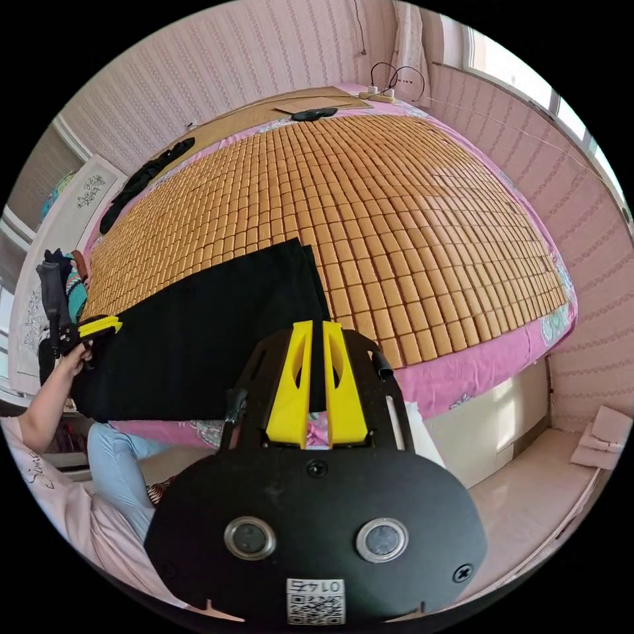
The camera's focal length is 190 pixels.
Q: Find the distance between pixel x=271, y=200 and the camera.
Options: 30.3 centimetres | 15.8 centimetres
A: 30.3 centimetres
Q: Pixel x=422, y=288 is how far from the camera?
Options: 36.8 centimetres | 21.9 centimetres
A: 21.9 centimetres
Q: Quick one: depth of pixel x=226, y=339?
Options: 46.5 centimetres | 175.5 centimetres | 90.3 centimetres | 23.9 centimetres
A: 23.9 centimetres
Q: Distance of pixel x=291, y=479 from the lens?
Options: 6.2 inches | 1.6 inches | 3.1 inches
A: 1.6 inches
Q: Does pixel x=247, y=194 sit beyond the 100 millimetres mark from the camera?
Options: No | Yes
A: Yes
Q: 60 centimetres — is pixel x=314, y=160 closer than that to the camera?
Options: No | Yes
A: Yes
